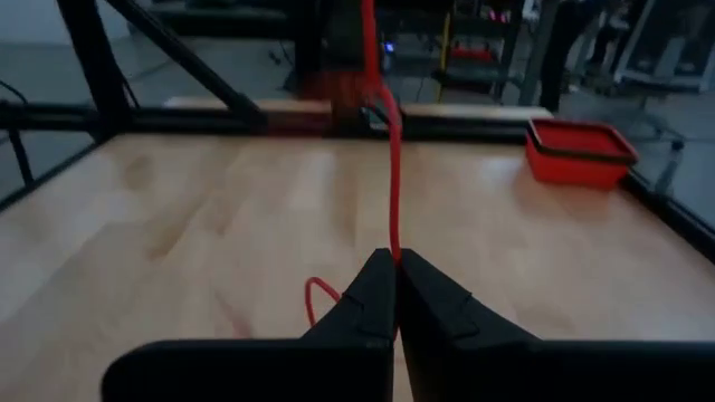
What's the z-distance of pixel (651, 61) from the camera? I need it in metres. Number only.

2.327

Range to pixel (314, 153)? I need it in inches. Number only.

20.2

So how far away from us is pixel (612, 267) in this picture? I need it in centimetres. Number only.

33.5

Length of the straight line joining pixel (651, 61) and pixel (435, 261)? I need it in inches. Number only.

113.1

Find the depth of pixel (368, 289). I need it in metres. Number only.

0.074

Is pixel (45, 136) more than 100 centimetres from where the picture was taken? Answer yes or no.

No.

